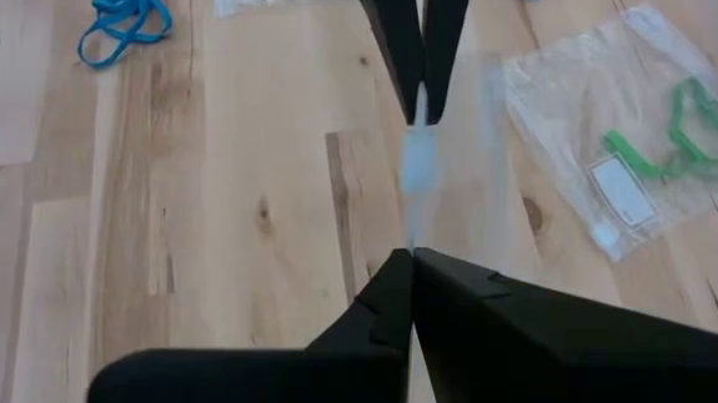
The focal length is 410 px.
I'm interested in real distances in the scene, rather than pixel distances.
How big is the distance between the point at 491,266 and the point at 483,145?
0.088 meters

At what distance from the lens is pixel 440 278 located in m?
0.081

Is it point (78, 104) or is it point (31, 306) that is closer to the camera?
point (31, 306)

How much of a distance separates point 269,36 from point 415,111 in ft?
0.900

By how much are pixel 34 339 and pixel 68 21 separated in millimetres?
262

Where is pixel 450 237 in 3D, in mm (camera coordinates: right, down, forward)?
(62, 25, 275)

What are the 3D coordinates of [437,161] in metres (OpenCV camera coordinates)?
(0.057, -0.029, 0.292)

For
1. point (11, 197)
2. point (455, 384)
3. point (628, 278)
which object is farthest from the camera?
point (11, 197)

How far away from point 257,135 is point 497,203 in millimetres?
183

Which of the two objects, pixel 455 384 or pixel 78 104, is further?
pixel 78 104

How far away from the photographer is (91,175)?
30.7 centimetres

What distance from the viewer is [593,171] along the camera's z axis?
0.918ft

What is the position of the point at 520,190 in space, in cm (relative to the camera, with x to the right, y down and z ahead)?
(11.3, -0.8, 28.1)

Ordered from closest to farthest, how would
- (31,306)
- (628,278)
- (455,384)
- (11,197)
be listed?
(455,384) < (628,278) < (31,306) < (11,197)

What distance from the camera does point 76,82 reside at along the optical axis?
0.333m

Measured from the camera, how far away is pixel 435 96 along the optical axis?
0.328 ft

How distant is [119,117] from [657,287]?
40.6 cm

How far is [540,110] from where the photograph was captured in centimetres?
29.7

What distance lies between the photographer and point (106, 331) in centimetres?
27.3

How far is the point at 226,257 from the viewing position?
11.10 inches

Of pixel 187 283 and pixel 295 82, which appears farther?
pixel 295 82

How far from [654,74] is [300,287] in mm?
309

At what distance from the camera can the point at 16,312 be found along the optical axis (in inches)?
11.04
